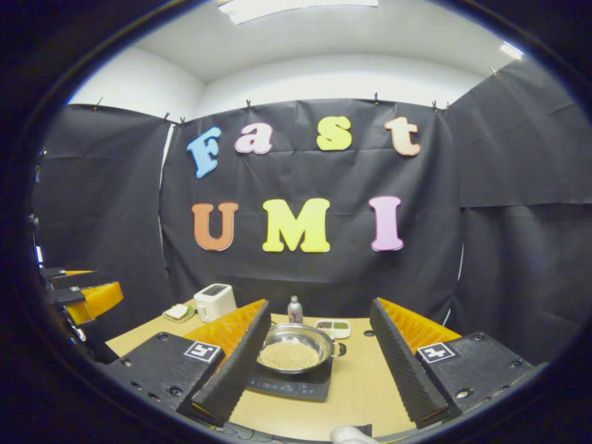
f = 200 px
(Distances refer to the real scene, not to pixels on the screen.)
### Measure how far point (263,373) and point (427,151) are from each other. Reply in plain English.
About 1321 mm, straight-line.

### So how far away from us is point (238,197) in this picture? Reply in plain English.
Its depth is about 1122 mm.

### How much distance lies between point (238,197) and point (263,290), point to point? Reply in plain English.
Just about 624 mm.

